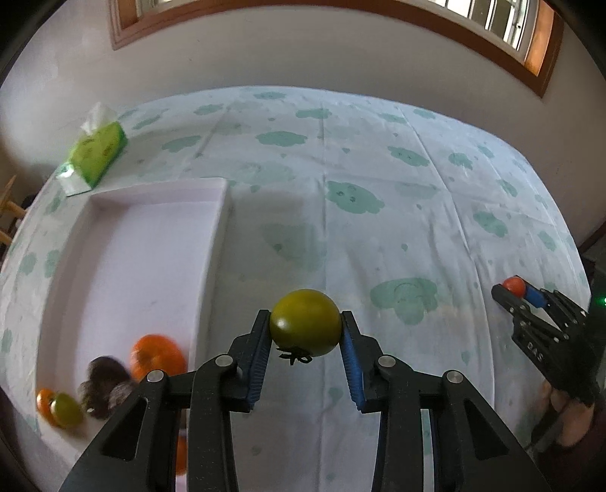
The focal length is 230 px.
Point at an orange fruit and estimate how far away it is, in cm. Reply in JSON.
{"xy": [157, 355], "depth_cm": 12.1}
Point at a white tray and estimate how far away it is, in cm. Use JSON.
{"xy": [215, 234], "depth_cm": 18.0}
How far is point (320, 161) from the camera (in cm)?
27.2
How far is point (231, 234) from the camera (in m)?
0.213
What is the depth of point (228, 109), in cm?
34.9
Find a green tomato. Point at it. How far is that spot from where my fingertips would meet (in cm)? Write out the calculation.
Where the fingertips would meet: pixel (304, 316), depth ≈ 13.1 cm
Green tomato: pixel (305, 322), depth ≈ 10.1 cm
Forward = object depth - fingertip depth = 10.1 - 13.1 = -3.0 cm
Right of the fingertips ≈ 0.1 cm
Down from the fingertips ≈ -0.5 cm
Straight-line distance = √(forward² + right² + down²) = √((-3.0)² + 0.1² + (-0.5)²) = 3.0 cm
